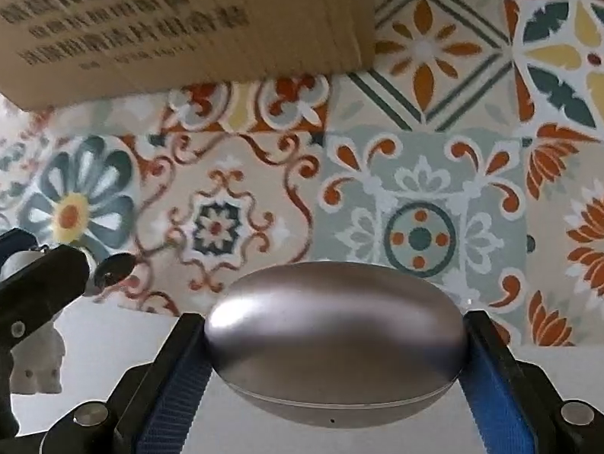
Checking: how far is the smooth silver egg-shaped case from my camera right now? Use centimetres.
9.5 centimeters.
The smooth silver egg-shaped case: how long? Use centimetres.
5.9 centimeters.
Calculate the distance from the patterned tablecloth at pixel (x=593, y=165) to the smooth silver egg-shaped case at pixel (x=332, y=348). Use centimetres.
15.8 centimeters.
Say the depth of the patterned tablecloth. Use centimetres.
18.9 centimeters.
